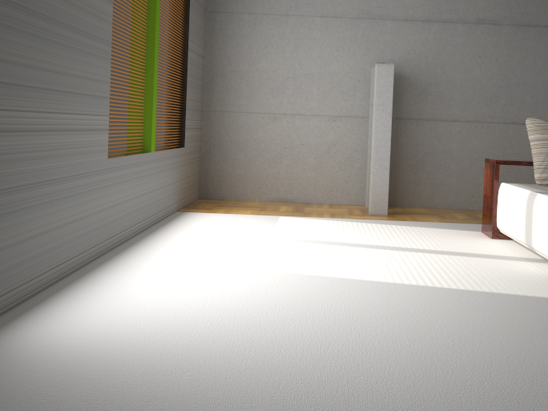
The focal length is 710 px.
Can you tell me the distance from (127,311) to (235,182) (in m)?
5.31

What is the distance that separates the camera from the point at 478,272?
4796mm

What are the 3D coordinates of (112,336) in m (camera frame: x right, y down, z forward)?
(-0.69, 0.56, 3.18)

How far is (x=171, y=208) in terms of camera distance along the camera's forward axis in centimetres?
726

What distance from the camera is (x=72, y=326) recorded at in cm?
332

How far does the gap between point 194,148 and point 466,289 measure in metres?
4.73

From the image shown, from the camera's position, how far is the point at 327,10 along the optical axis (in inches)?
336

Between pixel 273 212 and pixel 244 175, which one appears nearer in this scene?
pixel 273 212

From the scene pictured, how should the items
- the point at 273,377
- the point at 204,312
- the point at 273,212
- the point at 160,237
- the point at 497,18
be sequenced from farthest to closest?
the point at 497,18 > the point at 273,212 > the point at 160,237 > the point at 204,312 > the point at 273,377

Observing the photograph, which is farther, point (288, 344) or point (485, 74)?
point (485, 74)

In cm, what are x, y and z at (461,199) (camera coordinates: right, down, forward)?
(234, -7, 869)

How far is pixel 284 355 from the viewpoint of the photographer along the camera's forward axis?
2984 mm

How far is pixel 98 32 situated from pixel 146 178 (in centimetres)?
175

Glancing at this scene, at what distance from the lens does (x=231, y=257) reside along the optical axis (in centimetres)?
508

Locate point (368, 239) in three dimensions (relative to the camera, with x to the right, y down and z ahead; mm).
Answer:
(812, 288, 6103)

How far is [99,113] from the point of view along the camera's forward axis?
4.73 metres

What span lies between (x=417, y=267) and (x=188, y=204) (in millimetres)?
3839

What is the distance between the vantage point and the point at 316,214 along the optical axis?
7709 millimetres

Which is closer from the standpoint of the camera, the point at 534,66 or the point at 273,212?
the point at 273,212

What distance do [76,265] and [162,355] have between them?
67.7 inches

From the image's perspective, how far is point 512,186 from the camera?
5.88m

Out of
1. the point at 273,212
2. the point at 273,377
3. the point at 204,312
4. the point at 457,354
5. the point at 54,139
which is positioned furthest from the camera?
the point at 273,212

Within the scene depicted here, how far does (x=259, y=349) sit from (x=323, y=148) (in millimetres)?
5869
